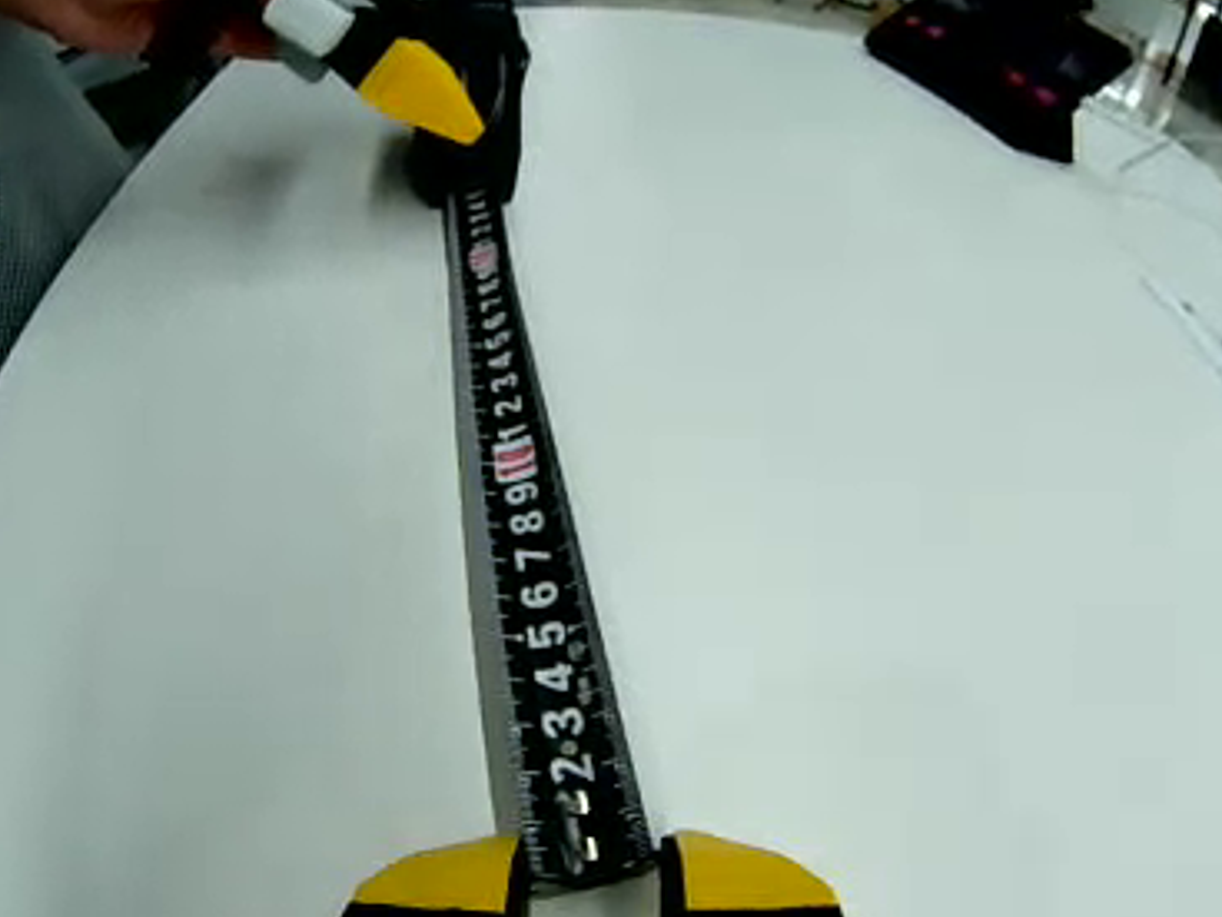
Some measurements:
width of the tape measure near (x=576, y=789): 2.6 cm
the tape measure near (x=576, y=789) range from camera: 12.1 cm
